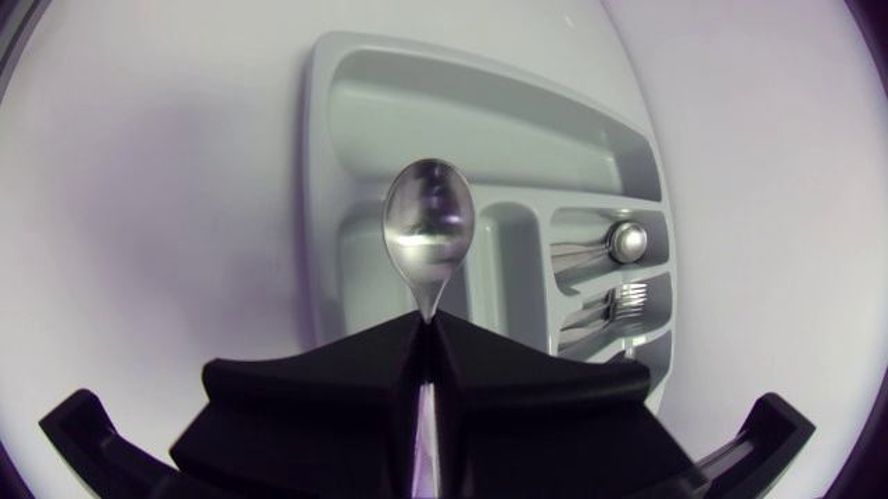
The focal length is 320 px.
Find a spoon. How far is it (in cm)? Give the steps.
Pixel: (429, 221)
Opposite edges: (401, 276), (455, 168)
Apparent size = √((455 - 401)² + (276 - 168)²) = 121 px
Real size ≈ 3.6 cm
Distance from the camera = focal length × real size / apparent size = 320 × 3.6 / 121 = 9.5 cm
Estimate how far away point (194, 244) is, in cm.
11.8
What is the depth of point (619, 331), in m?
0.26
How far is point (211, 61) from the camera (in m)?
0.12
